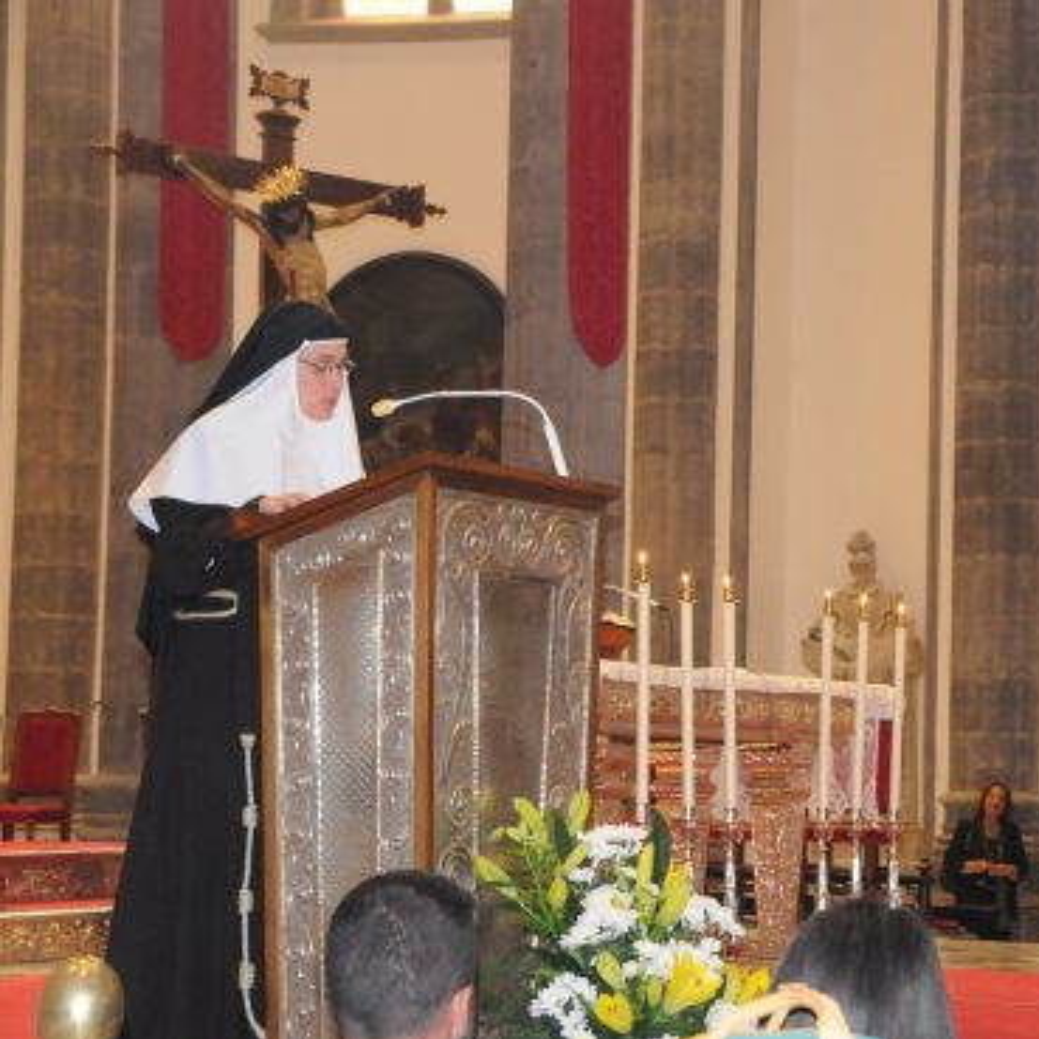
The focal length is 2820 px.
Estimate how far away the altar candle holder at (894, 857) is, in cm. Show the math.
Opposite edges: (891, 809), (895, 906)
Physical size ≈ 22.6 cm
Size in the image = √((895 - 891)² + (906 - 809)²) = 97 px
Distance from the camera = focal length · physical size / size in the image = 2820 · 22.6 / 97 = 657.0 cm
